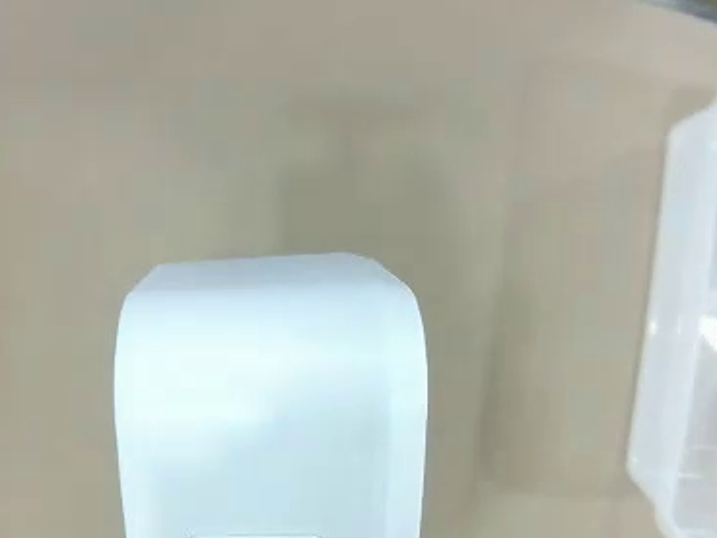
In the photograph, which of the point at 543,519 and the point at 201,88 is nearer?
the point at 201,88

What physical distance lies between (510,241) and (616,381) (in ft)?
0.475

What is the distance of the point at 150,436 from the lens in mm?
92

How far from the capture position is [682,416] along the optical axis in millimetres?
440

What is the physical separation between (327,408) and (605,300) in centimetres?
48.2

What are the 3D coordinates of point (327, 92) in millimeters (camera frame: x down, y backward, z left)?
(-126, -495, 20)

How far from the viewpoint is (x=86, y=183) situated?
0.475 m

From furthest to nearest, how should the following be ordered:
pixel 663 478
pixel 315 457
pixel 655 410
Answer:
pixel 655 410, pixel 663 478, pixel 315 457

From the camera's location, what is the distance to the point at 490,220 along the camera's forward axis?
0.518 metres

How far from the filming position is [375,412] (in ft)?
0.313

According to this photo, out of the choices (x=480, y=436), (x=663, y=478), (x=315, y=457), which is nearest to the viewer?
(x=315, y=457)

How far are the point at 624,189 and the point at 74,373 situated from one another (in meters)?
0.441

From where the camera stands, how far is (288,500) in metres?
0.095

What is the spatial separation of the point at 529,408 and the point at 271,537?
46.5cm

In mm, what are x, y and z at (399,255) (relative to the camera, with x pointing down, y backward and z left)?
(-10, -510, -30)

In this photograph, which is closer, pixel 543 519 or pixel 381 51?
pixel 381 51

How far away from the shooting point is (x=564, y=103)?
20.50 inches

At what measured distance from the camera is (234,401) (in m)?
0.093

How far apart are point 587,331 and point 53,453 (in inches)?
16.51

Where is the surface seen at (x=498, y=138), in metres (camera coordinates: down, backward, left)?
(-0.097, -0.515, -0.104)

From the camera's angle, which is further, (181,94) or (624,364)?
(624,364)

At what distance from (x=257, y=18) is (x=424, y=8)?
12.2 cm

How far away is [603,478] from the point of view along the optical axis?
0.544 m
